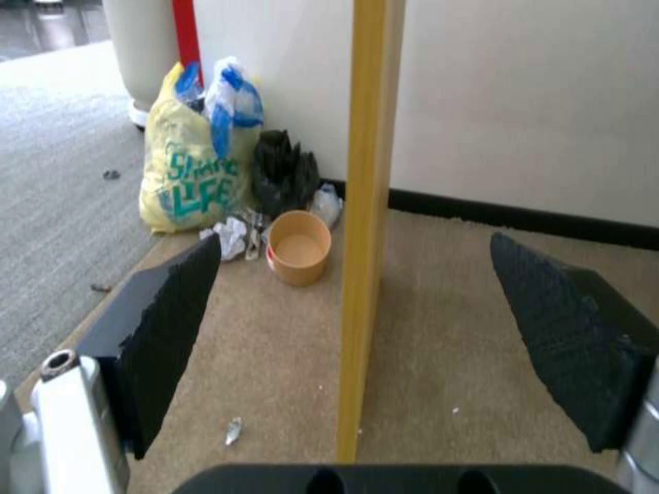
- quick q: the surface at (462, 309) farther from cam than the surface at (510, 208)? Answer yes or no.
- no
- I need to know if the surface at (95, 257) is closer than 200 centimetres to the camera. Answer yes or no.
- yes
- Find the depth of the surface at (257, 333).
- 64.7 centimetres
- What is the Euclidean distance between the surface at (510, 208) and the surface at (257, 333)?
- 71.4 centimetres
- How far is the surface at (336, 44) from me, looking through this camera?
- 83.7 centimetres
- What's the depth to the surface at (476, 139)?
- 85.6 centimetres
